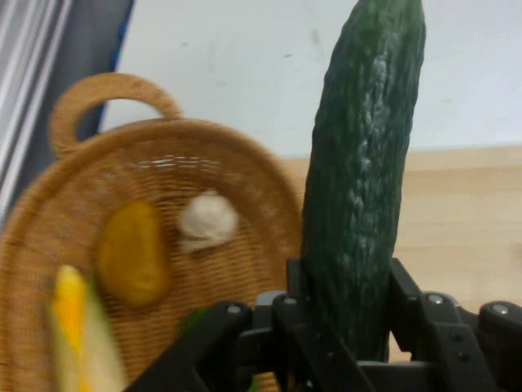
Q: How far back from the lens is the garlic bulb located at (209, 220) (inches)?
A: Approximately 16.7 inches.
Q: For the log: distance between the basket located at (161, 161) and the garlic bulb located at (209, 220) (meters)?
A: Best guess: 0.079 meters.
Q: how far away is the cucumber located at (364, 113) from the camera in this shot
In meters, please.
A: It's roughly 0.152 meters from the lens.
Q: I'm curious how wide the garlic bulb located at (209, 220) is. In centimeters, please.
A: Looks like 5.4 centimeters.
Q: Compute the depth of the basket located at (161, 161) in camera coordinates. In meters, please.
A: 0.459 meters, roughly.
